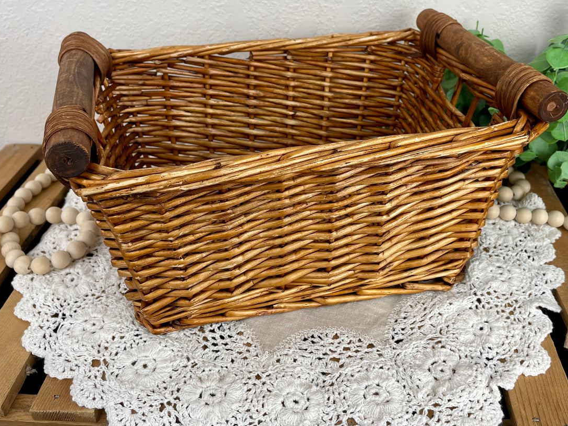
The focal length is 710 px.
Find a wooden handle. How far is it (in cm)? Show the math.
Position in the image: (490, 64)
Endpoints: (418, 16), (565, 113)
Size in the image = √((565 − 418)² + (113 − 16)²) = 176 px
Real size ≈ 13.2 cm
Depth = focal length × real size / size in the image = 710 × 13.2 / 176 = 53.2 cm
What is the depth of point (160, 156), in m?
0.64
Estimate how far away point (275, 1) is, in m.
0.66
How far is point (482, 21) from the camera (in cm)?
67.1
